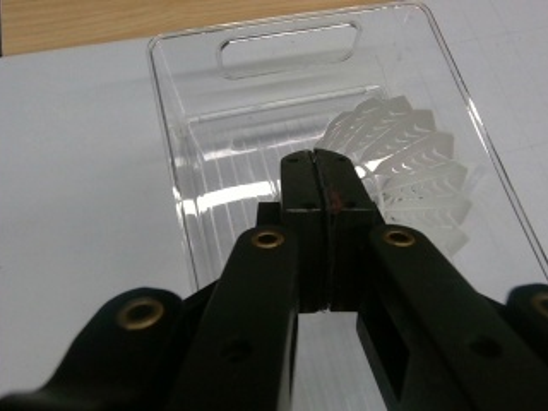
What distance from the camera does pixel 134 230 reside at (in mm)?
235

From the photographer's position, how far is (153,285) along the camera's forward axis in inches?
8.83

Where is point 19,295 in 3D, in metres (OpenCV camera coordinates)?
(-0.147, 0.052, 0.221)

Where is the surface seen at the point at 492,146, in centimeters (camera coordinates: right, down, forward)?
(16.2, -4.4, 26.4)

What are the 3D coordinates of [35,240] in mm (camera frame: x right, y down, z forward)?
(-145, 21, 231)

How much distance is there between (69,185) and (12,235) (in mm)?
43

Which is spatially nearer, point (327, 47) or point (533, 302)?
point (533, 302)

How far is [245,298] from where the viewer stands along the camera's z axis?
0.063 meters

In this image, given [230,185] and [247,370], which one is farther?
[230,185]

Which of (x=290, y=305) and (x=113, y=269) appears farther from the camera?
(x=113, y=269)

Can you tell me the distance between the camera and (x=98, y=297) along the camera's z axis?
0.222 meters

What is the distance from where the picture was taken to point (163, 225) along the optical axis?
0.236m

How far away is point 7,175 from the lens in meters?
0.244

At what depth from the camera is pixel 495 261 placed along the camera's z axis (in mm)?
237

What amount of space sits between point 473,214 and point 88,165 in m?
0.261

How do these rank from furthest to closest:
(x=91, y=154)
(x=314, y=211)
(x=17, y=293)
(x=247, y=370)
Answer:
(x=91, y=154) → (x=17, y=293) → (x=314, y=211) → (x=247, y=370)

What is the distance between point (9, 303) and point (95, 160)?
0.322 feet

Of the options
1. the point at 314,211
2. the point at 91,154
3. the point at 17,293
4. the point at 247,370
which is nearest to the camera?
the point at 247,370

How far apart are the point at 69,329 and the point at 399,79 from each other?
28.0cm

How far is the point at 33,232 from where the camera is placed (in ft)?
0.764

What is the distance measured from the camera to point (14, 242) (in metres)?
0.231

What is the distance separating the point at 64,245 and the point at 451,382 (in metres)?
0.238
